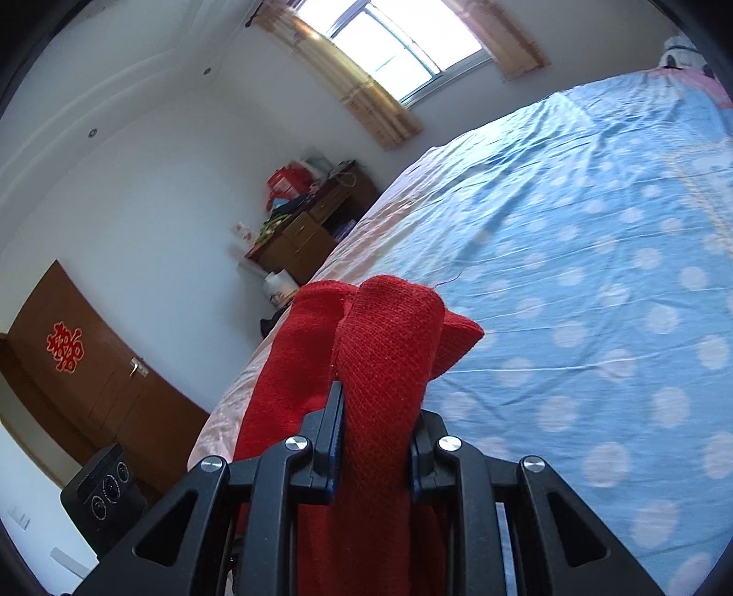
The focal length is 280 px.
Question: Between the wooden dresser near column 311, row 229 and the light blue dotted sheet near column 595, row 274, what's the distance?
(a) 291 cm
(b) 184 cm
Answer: b

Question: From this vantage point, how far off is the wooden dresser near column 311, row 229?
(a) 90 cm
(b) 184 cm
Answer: b

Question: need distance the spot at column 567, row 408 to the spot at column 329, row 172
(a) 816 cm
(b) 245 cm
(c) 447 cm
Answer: b

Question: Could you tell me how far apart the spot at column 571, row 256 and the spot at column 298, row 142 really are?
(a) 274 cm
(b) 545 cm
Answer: a

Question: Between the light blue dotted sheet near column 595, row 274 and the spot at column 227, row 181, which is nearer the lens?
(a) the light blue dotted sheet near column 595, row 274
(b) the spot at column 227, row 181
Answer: a

